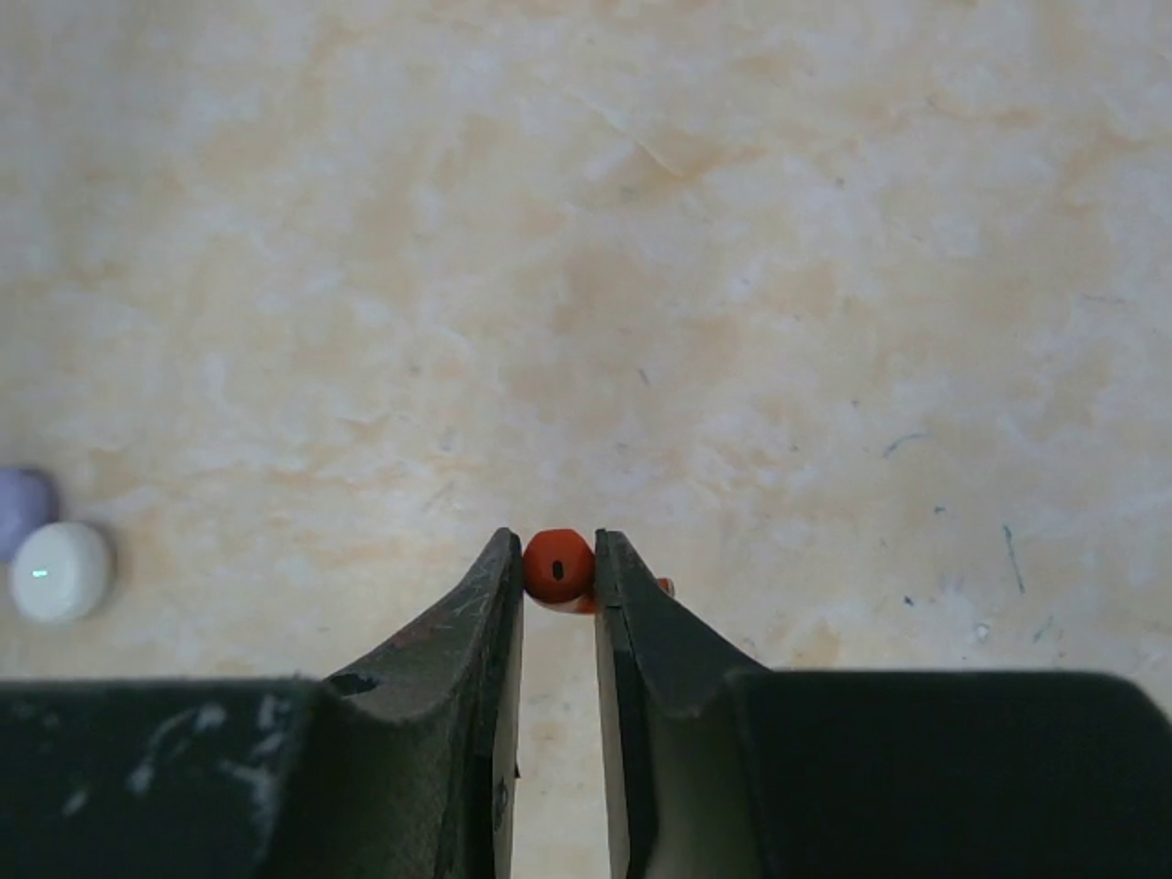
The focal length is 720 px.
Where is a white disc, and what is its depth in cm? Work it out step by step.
Pixel: (59, 575)
Opposite edges: (11, 572), (110, 572)
Span in pixels = 110 - 11 = 99 px
Physical span ~ 4.7 cm
Depth = focal length * physical span / span in pixels = 720 * 4.7 / 99 = 34.2 cm
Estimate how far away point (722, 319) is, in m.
0.29
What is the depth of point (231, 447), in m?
0.35
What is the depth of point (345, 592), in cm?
32.1
